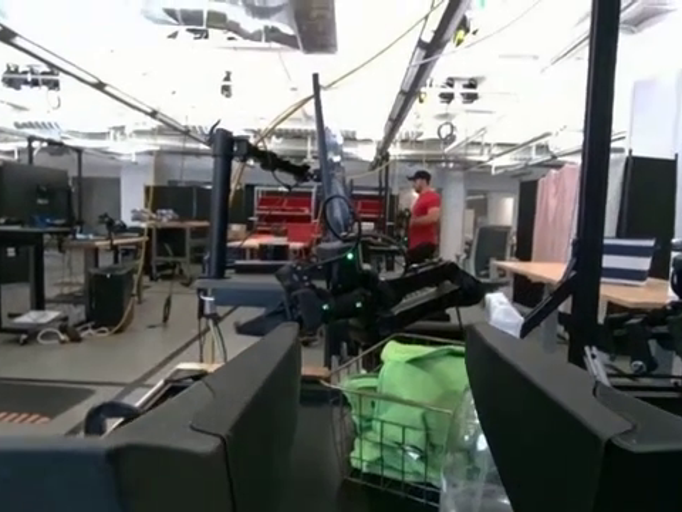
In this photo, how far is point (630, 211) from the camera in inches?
134.99

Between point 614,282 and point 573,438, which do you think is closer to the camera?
point 573,438

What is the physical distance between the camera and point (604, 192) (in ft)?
2.563

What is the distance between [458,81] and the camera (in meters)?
5.543

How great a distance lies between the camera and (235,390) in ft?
0.231

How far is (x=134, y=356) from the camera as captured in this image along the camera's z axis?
151.47 inches

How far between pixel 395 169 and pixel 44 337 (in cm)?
416.4

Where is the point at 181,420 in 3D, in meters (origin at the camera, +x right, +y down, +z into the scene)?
(-0.021, 0.022, 0.061)

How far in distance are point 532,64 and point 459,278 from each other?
5091 millimetres

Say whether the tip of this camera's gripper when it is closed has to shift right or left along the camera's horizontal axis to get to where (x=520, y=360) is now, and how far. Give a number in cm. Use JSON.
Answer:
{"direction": "right", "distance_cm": 2.2}

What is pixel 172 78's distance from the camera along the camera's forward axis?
5.468 m

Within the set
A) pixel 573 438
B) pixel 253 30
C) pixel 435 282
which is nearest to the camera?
pixel 573 438

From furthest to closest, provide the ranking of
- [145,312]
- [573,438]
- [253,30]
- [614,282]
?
[145,312]
[253,30]
[614,282]
[573,438]

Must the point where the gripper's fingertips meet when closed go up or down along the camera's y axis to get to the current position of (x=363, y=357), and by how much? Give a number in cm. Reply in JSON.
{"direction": "down", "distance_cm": 15.5}

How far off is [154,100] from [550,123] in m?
4.702

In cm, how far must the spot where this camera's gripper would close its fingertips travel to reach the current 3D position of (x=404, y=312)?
76.0

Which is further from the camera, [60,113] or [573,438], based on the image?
[60,113]

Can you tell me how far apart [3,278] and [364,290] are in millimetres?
5258

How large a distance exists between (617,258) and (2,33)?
15.132 feet

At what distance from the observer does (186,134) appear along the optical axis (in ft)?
18.938

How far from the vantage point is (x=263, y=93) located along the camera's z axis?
550.6cm

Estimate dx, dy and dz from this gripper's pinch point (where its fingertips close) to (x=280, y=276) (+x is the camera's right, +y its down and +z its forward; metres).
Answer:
(-0.109, 0.014, 0.645)

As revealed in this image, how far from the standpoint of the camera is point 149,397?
29.72 inches

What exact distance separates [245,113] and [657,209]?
4.361m

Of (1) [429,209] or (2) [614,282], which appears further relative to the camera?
(1) [429,209]

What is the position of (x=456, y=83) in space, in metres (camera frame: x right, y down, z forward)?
(1.396, -2.079, 5.544)

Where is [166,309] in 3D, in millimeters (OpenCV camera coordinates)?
(-1989, 611, 5259)
